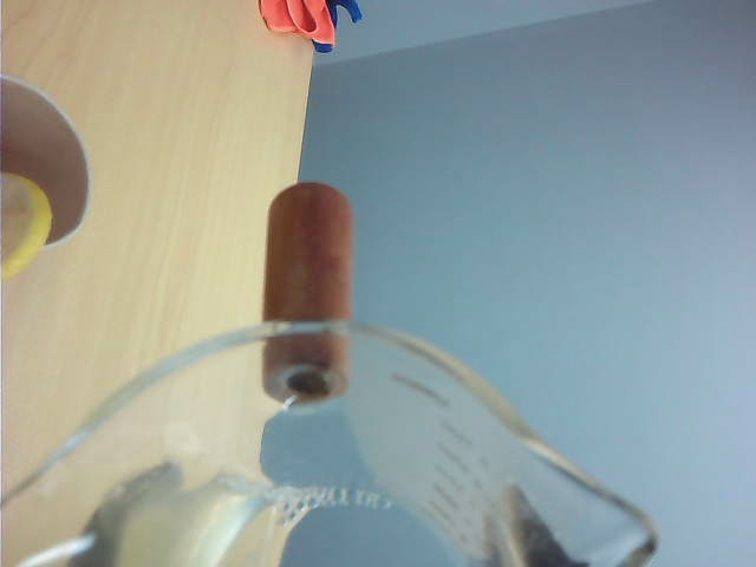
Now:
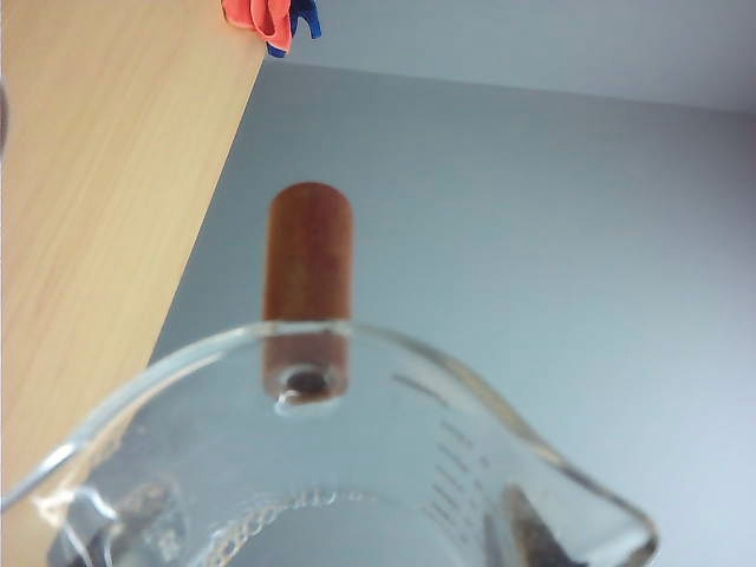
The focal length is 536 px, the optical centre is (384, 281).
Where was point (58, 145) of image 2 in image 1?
[145, 183]
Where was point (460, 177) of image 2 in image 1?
[538, 126]
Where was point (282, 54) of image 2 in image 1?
[330, 48]
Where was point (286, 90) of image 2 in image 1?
[345, 89]
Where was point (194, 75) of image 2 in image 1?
[251, 89]
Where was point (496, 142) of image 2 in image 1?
[570, 79]
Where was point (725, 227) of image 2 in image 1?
out of view
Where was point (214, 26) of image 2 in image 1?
[259, 38]
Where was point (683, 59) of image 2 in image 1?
out of view
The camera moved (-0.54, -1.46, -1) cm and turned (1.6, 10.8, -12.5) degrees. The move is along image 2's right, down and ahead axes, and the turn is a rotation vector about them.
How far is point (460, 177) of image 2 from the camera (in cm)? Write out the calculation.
In image 1: (538, 126)
Lens distortion: small
Without the rotation = (538, 126) rotated by (-1.6, -10.8, 12.5) degrees = (460, 172)
Disparity in y = 172 − 177 = -5 px, too small to triangulate
Estimated depth ≈ 207.1 cm
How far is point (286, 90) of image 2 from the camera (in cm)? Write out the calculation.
In image 1: (345, 89)
Lens distortion: small
Without the rotation = (345, 89) rotated by (-1.6, -10.8, 12.5) degrees = (285, 86)
Disparity in y = 86 − 90 = -4 px, too small to triangulate
Estimated depth ≈ 236.0 cm
